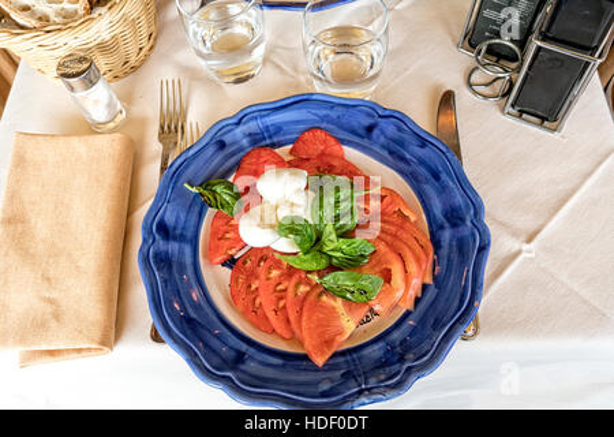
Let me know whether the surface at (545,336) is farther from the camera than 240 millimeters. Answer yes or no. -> yes
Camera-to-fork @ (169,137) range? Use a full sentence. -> In camera coordinates, the fork @ (169,137) has a depth of 522 millimeters.
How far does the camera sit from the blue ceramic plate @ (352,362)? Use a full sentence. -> The distance from the camera to the blue ceramic plate @ (352,362) is 429 millimeters.
